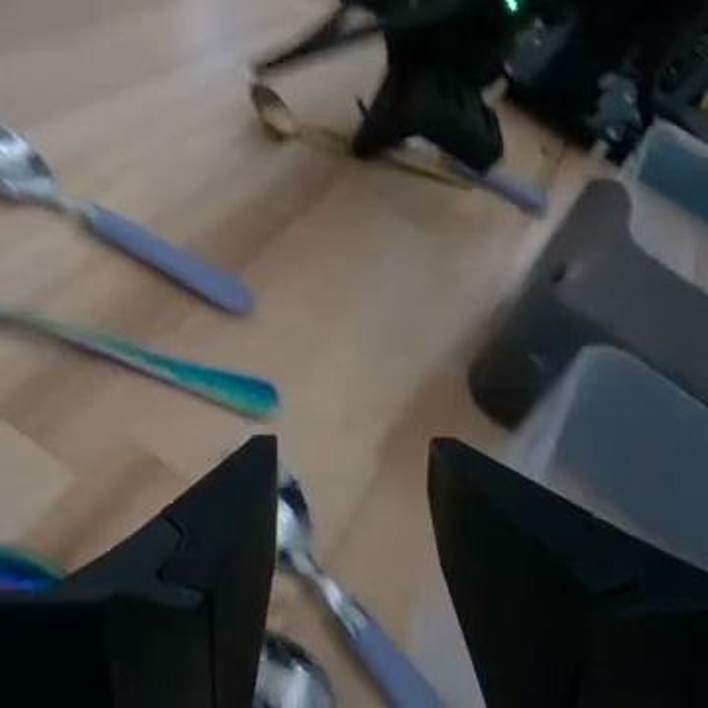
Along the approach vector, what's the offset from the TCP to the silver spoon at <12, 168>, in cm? Around 22.2 cm to go.
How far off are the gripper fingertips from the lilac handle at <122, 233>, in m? 0.242 m away.
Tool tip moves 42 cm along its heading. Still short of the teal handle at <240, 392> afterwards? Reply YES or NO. NO
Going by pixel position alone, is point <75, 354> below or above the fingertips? Point <75, 354> appears above the fingertips in the picture.
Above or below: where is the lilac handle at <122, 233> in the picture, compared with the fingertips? In the picture, the lilac handle at <122, 233> is above the fingertips.
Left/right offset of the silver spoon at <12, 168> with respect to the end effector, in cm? It's 15.1 cm to the left.
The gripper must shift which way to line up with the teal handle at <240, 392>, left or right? The teal handle at <240, 392>? left.
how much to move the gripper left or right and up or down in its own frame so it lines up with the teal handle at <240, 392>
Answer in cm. It's 3.9 cm to the left and 5.6 cm down.
